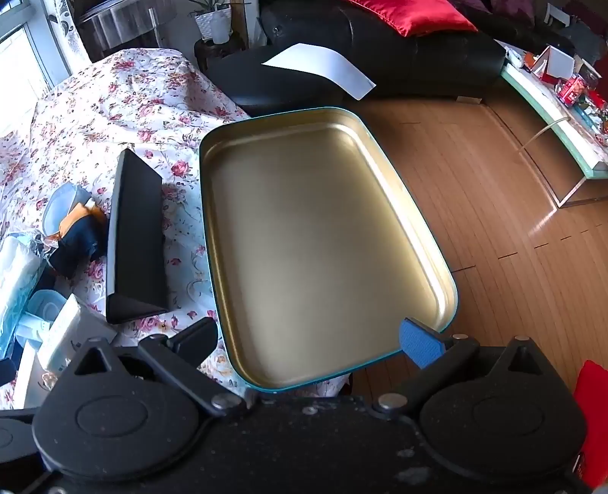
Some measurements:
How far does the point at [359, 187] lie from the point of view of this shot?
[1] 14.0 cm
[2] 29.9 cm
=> [2] 29.9 cm
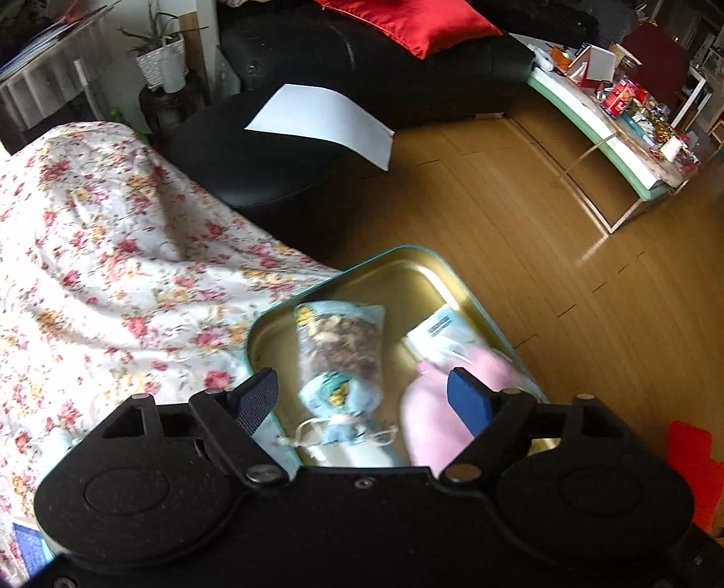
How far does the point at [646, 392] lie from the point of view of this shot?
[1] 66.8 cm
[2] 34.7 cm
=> [1] 66.8 cm
